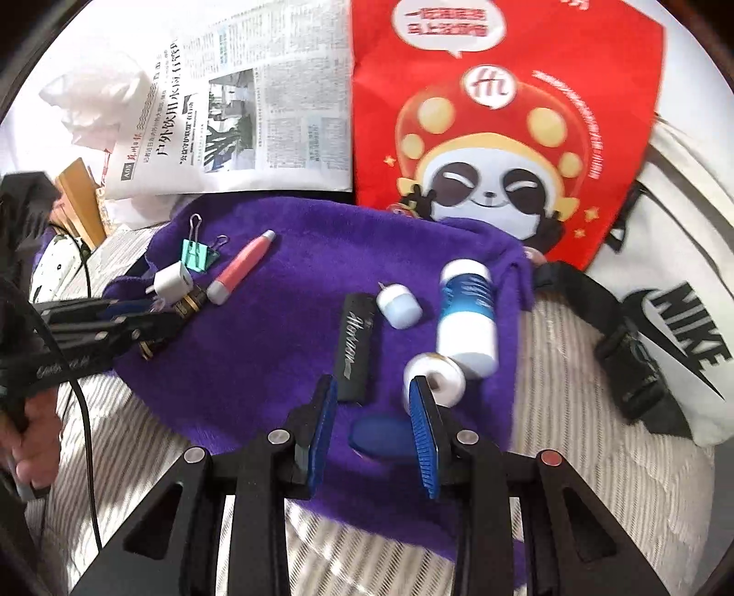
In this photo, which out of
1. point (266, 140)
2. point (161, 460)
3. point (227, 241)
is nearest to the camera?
point (161, 460)

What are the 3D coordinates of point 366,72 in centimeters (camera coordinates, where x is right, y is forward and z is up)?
(-0.4, 15.2, 17.5)

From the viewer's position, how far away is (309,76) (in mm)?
163

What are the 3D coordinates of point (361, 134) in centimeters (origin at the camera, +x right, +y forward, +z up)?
(-0.9, 19.3, 14.1)

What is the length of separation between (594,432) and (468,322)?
132mm

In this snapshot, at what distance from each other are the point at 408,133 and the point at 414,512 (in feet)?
0.803

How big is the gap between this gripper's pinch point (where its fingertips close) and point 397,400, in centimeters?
4.0

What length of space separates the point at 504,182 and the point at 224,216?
268mm

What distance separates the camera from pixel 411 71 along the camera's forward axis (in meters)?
0.142

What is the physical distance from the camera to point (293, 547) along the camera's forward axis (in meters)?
0.110

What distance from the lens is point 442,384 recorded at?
137 millimetres

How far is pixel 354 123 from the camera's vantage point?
0.616 feet

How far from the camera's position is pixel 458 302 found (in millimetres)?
165

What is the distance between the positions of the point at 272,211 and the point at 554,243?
0.847 ft

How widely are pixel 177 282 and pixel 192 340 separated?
0.053 m

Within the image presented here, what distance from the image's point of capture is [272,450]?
68mm

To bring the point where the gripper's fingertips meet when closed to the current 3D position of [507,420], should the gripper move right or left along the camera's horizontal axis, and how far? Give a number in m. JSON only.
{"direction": "right", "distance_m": 0.066}

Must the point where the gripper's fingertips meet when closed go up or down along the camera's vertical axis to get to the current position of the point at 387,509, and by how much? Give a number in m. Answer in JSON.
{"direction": "down", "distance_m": 0.066}

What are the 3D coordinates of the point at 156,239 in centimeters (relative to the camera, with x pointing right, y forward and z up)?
(-22.1, 22.0, 7.5)

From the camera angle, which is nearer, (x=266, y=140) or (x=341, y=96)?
(x=341, y=96)

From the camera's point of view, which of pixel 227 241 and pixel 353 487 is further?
pixel 227 241

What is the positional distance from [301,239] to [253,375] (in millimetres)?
134

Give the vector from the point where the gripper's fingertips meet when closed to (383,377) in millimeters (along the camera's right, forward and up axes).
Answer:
(5, 43, -3)

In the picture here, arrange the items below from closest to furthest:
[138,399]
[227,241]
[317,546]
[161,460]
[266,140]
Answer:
[317,546], [161,460], [138,399], [266,140], [227,241]

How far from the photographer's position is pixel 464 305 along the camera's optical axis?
16.3 cm

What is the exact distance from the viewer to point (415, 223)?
0.715ft

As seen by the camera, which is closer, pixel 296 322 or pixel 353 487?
pixel 353 487
